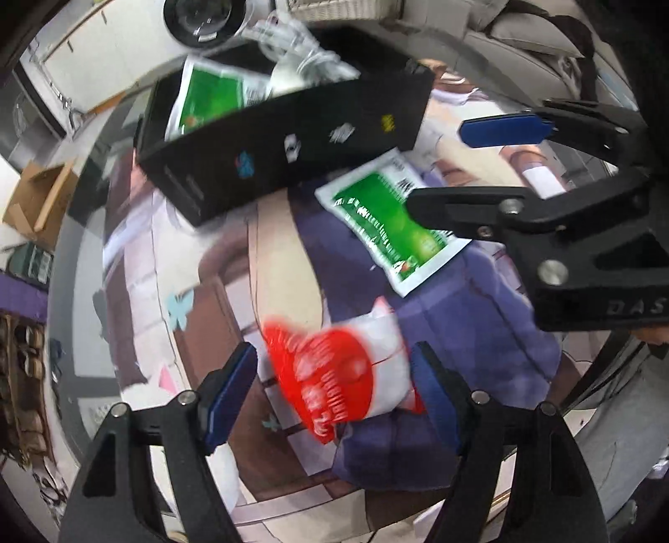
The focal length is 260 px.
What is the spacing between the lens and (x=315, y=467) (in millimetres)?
110

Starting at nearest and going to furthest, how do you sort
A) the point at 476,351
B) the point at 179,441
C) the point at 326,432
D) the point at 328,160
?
the point at 179,441
the point at 326,432
the point at 476,351
the point at 328,160

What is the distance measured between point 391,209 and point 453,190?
0.239 ft

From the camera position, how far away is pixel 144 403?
11.7 cm

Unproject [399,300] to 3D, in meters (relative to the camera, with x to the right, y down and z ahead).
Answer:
(0.037, 0.012, 0.138)

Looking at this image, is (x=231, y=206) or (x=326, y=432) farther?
(x=231, y=206)

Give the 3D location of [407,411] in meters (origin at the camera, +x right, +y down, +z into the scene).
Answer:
(0.040, 0.071, 0.119)

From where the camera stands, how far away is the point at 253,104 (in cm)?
9.4

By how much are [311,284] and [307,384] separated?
0.058 meters

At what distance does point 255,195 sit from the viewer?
15.4cm

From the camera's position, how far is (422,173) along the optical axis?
0.167 meters

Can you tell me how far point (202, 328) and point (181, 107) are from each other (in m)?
0.126

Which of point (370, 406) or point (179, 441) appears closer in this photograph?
point (179, 441)

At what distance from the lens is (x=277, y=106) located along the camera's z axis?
3.97 inches

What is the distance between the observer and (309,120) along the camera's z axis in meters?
0.117

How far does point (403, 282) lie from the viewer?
14.0 cm

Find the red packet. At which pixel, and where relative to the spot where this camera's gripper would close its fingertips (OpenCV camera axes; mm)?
(339, 375), offset (3, 5, -30)

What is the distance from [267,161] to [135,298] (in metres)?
0.127
